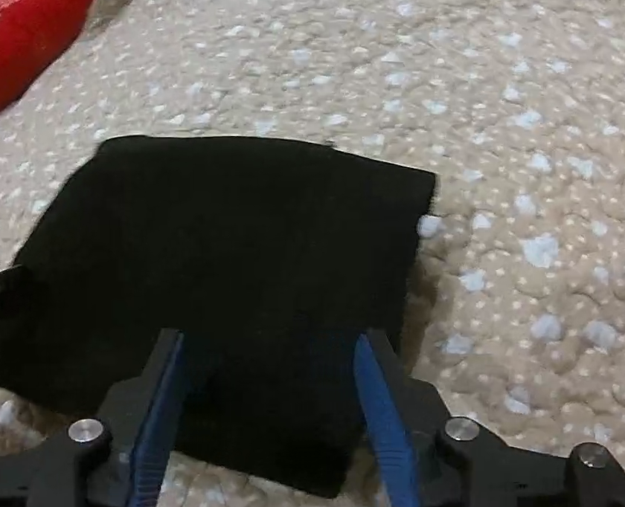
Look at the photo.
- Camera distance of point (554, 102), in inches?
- 9.5 in
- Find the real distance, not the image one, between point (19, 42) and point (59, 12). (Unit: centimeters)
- 7.6 cm
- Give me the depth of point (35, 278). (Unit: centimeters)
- 19.0 cm
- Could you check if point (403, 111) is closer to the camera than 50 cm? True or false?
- true
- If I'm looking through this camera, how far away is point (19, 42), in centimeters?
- 48.8 cm
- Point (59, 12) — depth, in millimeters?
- 518 mm
